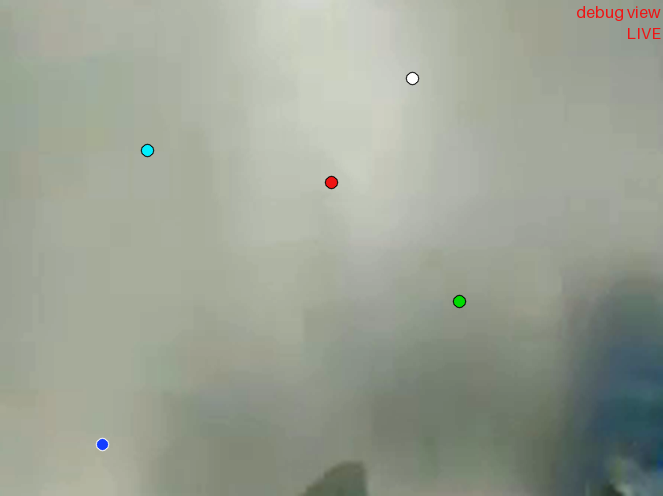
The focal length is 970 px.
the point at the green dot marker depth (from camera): 19 cm
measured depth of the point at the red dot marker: 19 cm
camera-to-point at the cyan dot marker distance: 20 cm
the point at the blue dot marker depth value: 19 cm
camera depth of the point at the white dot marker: 19 cm
